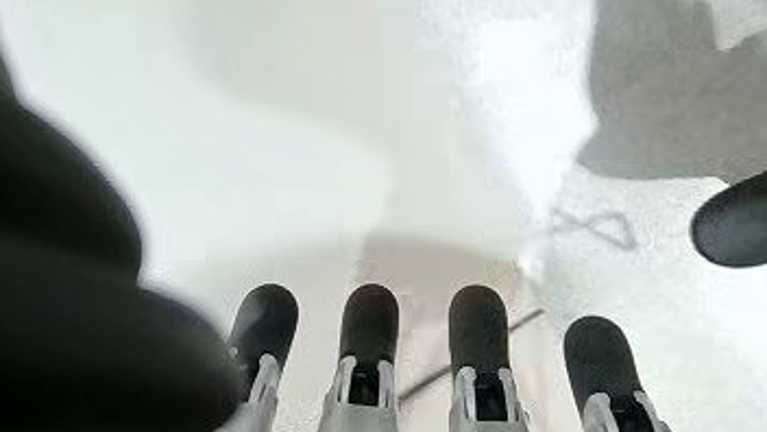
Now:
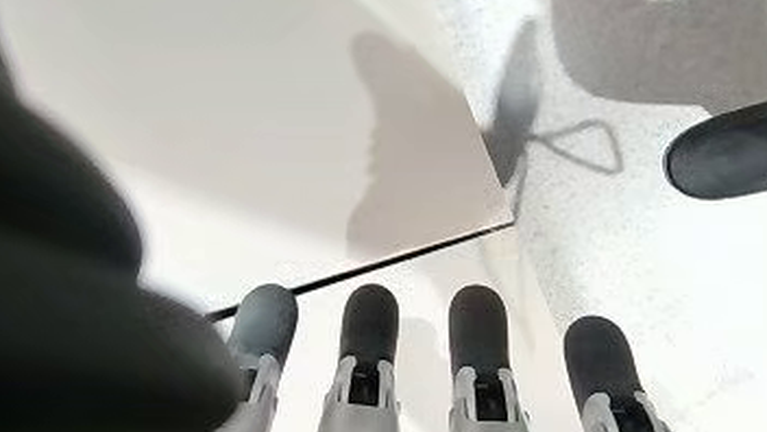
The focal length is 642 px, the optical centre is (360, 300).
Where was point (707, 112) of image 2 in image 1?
[724, 181]
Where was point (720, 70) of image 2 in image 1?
[733, 138]
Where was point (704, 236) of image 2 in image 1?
[742, 306]
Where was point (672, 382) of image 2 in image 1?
out of view
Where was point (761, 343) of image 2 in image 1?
out of view
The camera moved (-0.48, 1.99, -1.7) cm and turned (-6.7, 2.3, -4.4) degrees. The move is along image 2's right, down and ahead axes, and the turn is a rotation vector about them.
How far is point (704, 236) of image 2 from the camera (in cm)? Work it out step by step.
Same point in image 1: (742, 306)
Lens distortion: small
Without the rotation = (742, 306) rotated by (6.7, -2.3, 4.4) degrees = (710, 259)
Disparity in y = 259 - 236 = 23 px
Pixels from centre = 259 - 300 = -41 px
Depth = (focal length × move down - pixels from centre × move ahead) / disparity = (642 × 1.99 - (-41) × (-1.7)) / 23 = (1277.58 - 69.7) / 23 = 1207.88 / 23 = 52.5 cm
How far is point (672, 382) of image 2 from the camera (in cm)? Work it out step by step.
Same point in image 1: out of view, so can't triangulate
Depth by eye ≈ 54.3 cm
